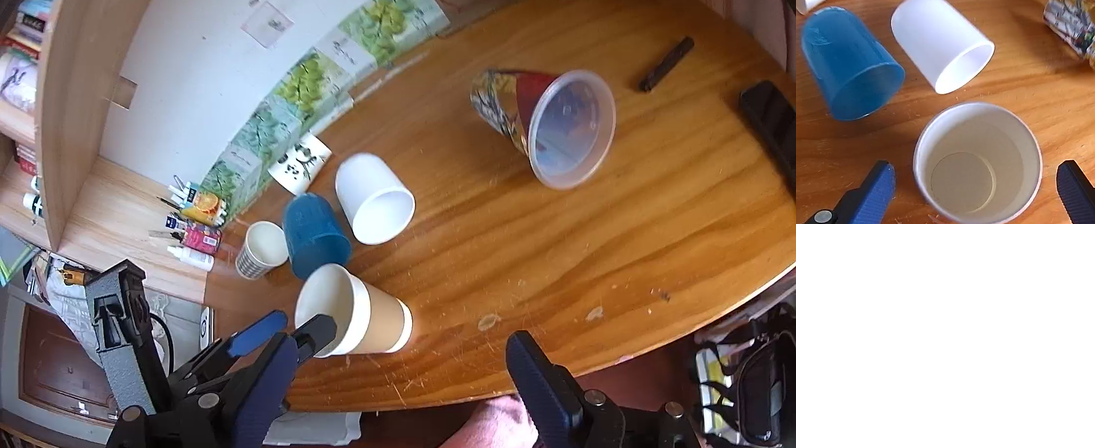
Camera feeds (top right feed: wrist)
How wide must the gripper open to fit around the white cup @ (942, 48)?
approx. 61 millimeters
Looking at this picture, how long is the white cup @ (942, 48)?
approx. 101 millimeters
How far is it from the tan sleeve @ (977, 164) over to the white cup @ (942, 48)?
approx. 101 millimeters
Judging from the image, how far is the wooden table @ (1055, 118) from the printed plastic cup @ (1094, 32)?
approx. 103 millimeters
